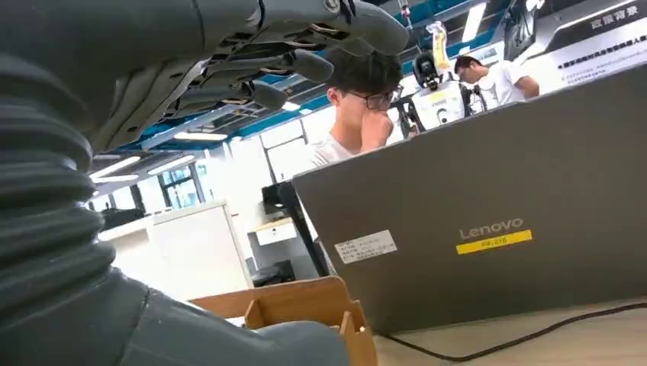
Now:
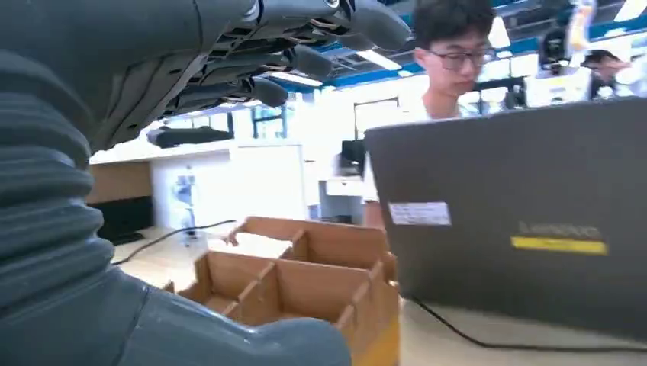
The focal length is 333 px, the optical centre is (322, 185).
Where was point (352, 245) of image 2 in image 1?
[311, 301]
